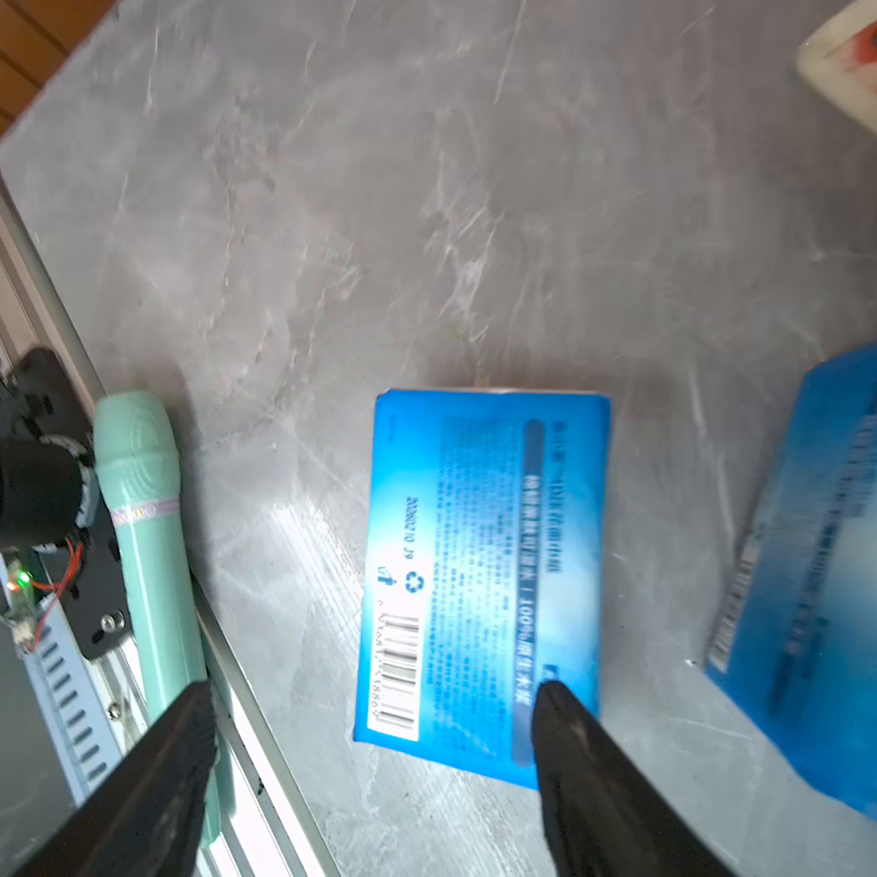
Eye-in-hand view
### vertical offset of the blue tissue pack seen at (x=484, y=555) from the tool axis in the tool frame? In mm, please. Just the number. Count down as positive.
29

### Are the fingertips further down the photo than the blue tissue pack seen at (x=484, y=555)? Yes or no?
Yes

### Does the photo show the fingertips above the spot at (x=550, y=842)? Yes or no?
Yes

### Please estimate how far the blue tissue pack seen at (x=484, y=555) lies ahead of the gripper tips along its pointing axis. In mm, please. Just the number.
78

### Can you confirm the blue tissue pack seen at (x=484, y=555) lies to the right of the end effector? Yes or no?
Yes

